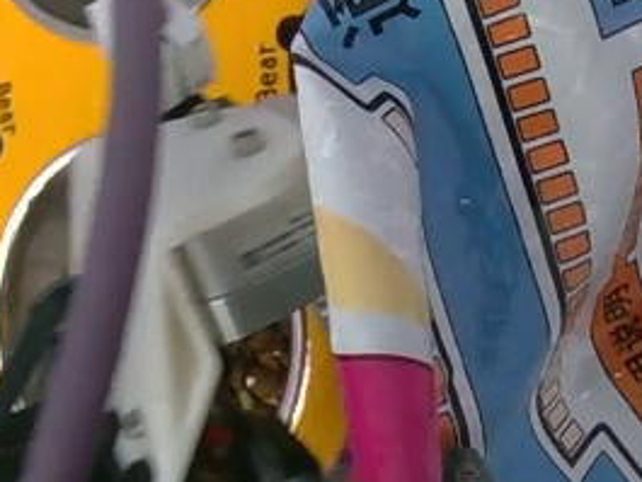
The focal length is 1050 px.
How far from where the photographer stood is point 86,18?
0.41 meters

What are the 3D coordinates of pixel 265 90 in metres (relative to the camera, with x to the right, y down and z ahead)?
(-0.017, -0.050, 0.361)

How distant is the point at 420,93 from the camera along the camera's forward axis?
0.13 m

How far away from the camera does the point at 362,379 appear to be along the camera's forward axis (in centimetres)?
10.9

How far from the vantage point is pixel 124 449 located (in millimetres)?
193

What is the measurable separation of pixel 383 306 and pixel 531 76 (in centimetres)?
4.9

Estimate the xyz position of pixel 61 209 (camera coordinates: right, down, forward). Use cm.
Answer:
(-9.7, -1.1, 41.8)

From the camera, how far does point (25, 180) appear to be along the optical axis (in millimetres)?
414

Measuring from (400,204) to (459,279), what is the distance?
0.03 meters

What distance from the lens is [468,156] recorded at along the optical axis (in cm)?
13.9

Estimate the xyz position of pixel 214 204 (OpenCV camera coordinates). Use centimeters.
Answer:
(-1.7, -0.6, 18.3)

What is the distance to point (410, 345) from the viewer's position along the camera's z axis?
0.11 metres

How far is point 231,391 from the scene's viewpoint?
0.659 feet

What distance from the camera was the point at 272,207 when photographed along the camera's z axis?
0.18 m
